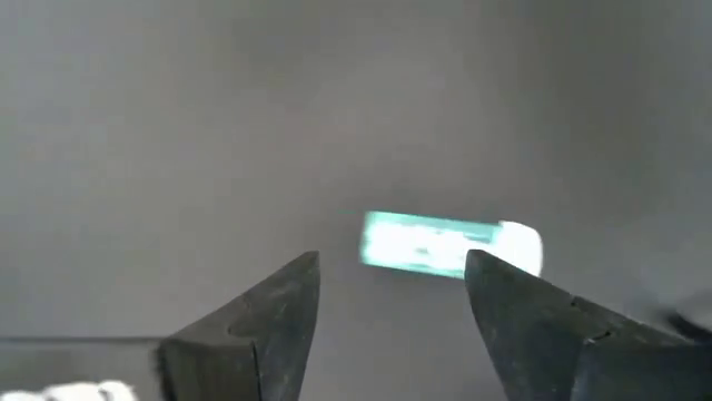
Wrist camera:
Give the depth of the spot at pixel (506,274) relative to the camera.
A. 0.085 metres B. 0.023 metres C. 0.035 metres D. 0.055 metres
A. 0.085 metres
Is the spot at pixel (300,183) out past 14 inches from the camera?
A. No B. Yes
A. No
